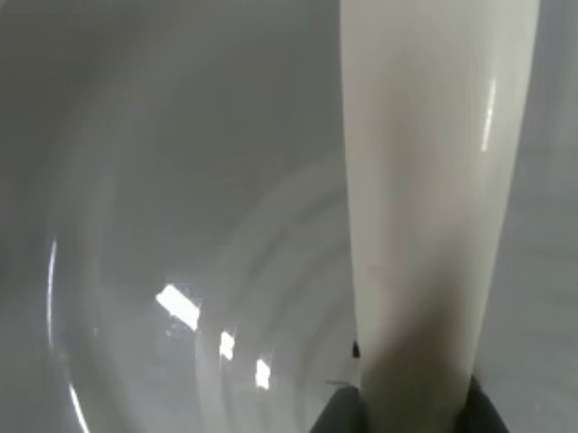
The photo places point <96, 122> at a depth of 9.5 cm.
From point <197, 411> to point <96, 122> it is 5.7 cm.
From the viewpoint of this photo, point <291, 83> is 8.3 cm away.
